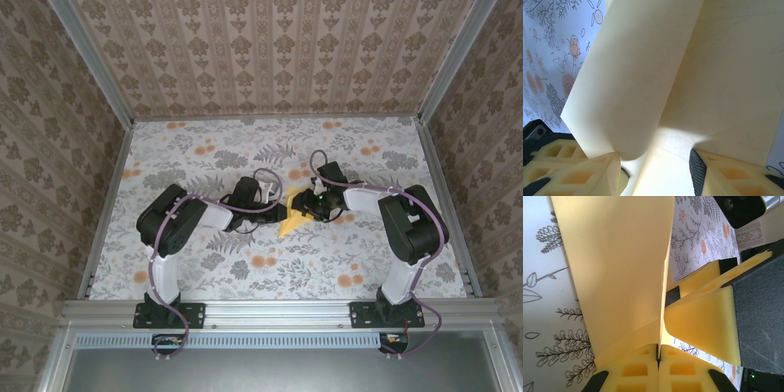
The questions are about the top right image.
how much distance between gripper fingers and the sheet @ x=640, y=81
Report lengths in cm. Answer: around 4.6 centimetres
